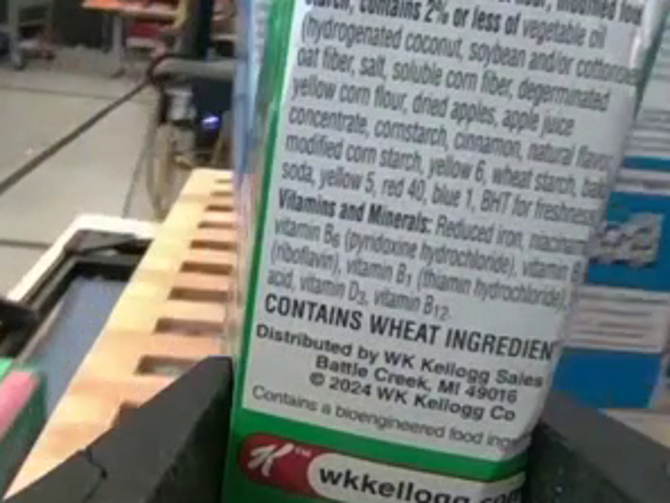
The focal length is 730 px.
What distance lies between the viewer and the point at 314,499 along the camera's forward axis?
0.085 m

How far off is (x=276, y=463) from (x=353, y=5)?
5.1cm

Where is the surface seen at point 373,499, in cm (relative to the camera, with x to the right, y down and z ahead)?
(0.4, 2.9, 8.5)

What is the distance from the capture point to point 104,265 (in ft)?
2.177

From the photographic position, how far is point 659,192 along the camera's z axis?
19.4cm

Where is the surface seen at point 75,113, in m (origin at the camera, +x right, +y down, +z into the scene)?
(-1.766, -0.933, 4.862)

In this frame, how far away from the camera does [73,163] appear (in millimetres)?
3780

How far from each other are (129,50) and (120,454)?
19.628 feet

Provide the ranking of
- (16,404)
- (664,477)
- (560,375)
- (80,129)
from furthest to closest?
(80,129) > (16,404) > (560,375) > (664,477)

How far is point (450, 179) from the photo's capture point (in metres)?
0.077

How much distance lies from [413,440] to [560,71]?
0.043m

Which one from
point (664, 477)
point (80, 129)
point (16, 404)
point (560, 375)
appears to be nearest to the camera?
point (664, 477)

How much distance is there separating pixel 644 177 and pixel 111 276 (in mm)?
551

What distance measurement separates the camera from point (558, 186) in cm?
7.8

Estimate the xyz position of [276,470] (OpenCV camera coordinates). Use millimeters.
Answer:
(-7, 26, 85)

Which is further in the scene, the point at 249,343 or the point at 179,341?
the point at 179,341

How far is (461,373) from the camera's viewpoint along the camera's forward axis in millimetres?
82

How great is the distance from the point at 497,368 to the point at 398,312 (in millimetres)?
13

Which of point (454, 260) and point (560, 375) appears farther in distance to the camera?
point (560, 375)

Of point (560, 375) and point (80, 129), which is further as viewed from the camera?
point (80, 129)

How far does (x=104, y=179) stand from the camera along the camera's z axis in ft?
11.799

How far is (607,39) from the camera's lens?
0.246 ft

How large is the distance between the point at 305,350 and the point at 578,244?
3.2 cm
